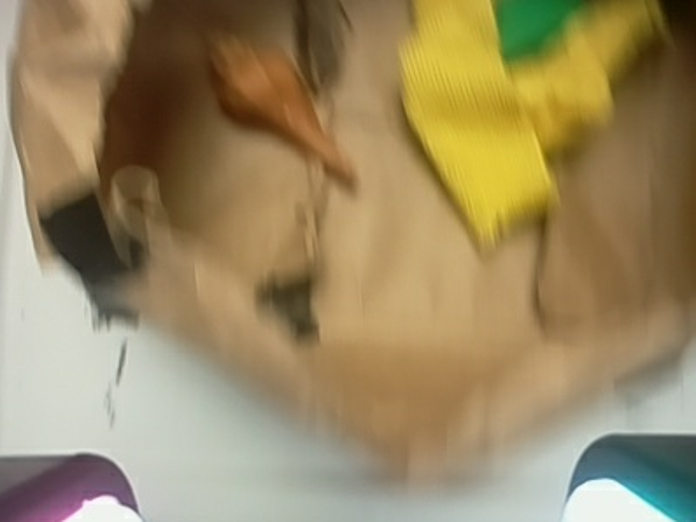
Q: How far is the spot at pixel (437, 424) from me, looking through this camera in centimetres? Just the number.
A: 14.4
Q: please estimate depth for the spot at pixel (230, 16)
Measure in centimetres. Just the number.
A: 26.9
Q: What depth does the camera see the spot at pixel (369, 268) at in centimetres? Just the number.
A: 26.4
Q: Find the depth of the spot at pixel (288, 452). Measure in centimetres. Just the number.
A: 25.8
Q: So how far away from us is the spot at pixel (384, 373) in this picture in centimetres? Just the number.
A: 23.5
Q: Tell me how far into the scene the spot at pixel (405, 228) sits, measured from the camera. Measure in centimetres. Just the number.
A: 26.6
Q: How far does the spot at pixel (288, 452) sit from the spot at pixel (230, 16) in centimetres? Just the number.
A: 20.3
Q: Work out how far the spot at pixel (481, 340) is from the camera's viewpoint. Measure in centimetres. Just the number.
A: 25.9
